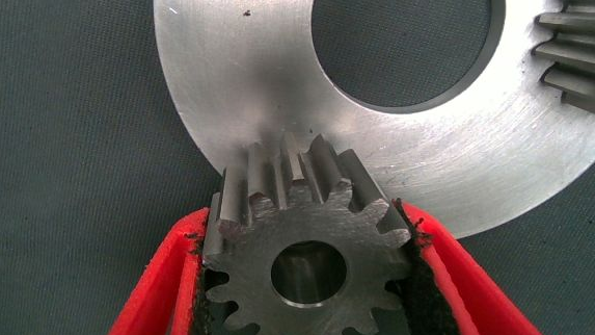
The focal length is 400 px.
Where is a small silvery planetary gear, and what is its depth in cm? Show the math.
Location: (305, 237)
Edge pixels: (208, 225), (409, 267)
Span in pixels = sqrt((409 - 208)**2 + (267 - 225)**2) = 205 px
Actual span ~ 4.0 cm
Depth = focal length * actual span / span in pixels = 400 * 4.0 / 205 = 7.8 cm
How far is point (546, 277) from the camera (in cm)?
13.0
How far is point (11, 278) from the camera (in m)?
0.146
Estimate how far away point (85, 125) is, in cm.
12.6
